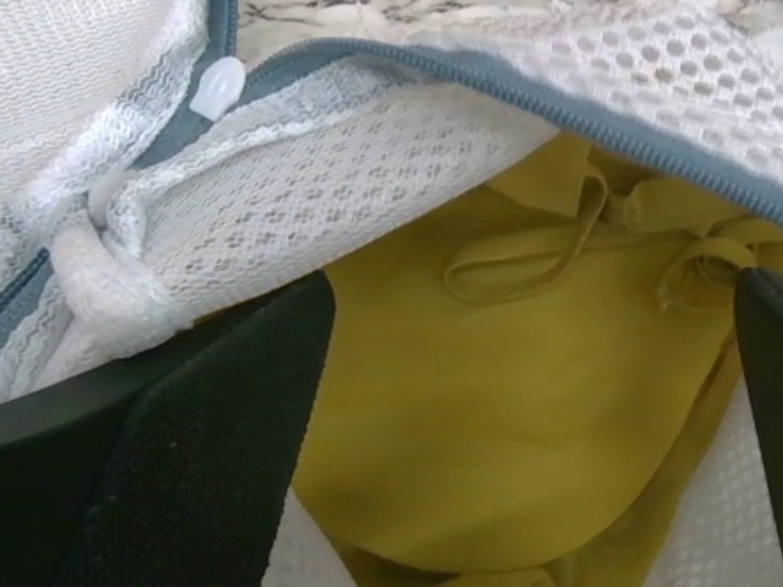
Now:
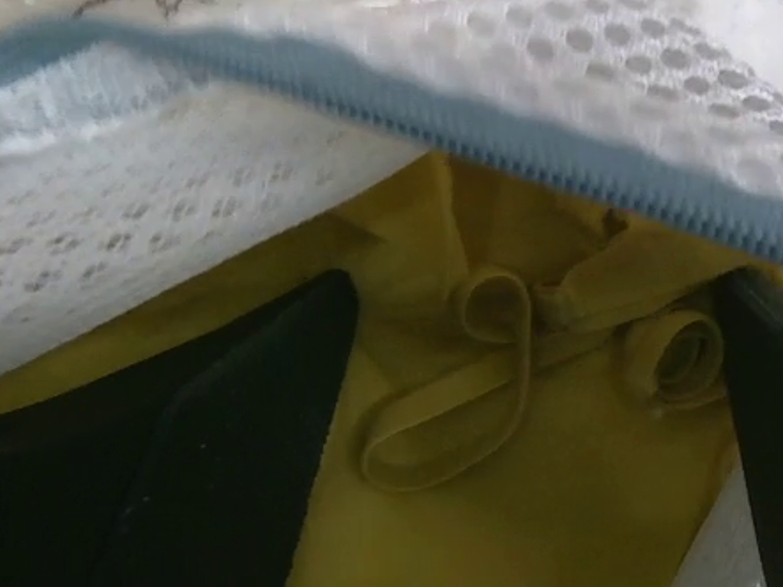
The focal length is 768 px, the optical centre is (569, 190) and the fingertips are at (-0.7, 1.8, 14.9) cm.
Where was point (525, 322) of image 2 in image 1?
[595, 213]
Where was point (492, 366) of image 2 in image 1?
[557, 235]
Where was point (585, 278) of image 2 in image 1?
[649, 196]
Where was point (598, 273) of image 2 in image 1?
[660, 196]
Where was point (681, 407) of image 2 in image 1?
[683, 306]
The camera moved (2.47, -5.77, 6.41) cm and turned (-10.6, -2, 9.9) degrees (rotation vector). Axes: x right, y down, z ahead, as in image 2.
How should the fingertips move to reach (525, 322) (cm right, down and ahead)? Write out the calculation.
In image 1: (595, 213)
Lens distortion: small
With the camera's turn undone = (595, 213) rotated by (10.6, 2, -9.9) degrees = (614, 63)
Parallax in y = 63 − 322 = -259 px
Pixels from centre = 63 − 190 = -127 px
Depth = (focal length × move down − pixels from centre × move ahead) / parallax = (768 × (-5.77) − (-127) × 6.41) / (-259) = (-4431.36 − (-814.07)) / (-259) = -3617.29 / (-259) = 14.0 cm
Right of the camera = (x − centre x) × depth / focal length = (525 − 569) × 14.0 / 768 = -0.8 cm
Down from the camera = (y − centre y) × depth / focal length = (322 − 190) × 14.0 / 768 = 2.4 cm
Offset = (right, down, depth) − fingertips = (-0.8, 2.4, 14.0) − (-0.7, 1.8, 14.9) = (-0.1, 0.6, -0.9) cm
Would closing now pinch that exact spot? yes
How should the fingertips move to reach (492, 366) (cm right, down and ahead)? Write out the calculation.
In image 1: (557, 235)
Lens distortion: small
With the camera's turn undone = (557, 235) rotated by (10.6, 2, -9.9) degrees = (579, 92)
Parallax in y = 92 − 366 = -274 px
Pixels from centre = 92 − 190 = -98 px
Depth = (focal length × move down − pixels from centre × move ahead) / parallax = (768 × (-5.77) − (-98) × 6.41) / (-274) = (-4431.36 − (-628.18)) / (-274) = -3803.18 / (-274) = 13.9 cm
Right of the camera = (x − centre x) × depth / focal length = (492 − 569) × 13.9 / 768 = -1.4 cm
Down from the camera = (y − centre y) × depth / focal length = (366 − 190) × 13.9 / 768 = 3.2 cm
Offset = (right, down, depth) − fingertips = (-1.4, 3.2, 13.9) − (-0.7, 1.8, 14.9) = (-0.7, 1.4, -1.0) cm
Would closing now pinch that exact spot? yes
